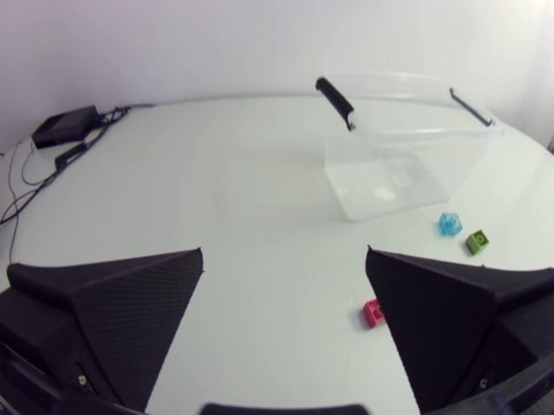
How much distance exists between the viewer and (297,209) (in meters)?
0.42

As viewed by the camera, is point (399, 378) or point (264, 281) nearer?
point (399, 378)

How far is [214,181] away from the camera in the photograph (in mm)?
460

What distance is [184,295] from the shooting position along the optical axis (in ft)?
0.29

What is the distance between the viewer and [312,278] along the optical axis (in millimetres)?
336

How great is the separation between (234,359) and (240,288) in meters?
0.09

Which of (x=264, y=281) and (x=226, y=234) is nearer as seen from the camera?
(x=264, y=281)

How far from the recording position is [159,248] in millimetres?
365

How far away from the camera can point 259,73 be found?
0.64 meters

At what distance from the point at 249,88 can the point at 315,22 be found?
25.9 centimetres

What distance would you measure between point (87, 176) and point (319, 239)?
0.51 meters

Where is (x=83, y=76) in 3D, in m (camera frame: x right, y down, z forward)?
(-0.600, -0.385, 0.564)

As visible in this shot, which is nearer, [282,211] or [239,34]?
[282,211]

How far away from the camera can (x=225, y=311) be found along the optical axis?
30.5 centimetres

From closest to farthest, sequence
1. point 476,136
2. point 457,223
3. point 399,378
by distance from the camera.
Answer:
point 399,378 → point 476,136 → point 457,223

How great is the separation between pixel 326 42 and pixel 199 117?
1.272ft

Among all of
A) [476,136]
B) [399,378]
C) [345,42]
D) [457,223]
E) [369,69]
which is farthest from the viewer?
[369,69]

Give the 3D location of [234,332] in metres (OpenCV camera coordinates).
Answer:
(-0.051, 0.152, 0.288)

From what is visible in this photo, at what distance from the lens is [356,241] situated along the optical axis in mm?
373

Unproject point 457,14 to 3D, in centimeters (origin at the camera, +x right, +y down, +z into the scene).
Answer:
(53.0, -55.4, 46.6)

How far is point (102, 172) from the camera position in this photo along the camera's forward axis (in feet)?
1.59

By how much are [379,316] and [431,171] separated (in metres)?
0.22

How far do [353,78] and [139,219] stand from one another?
426 millimetres
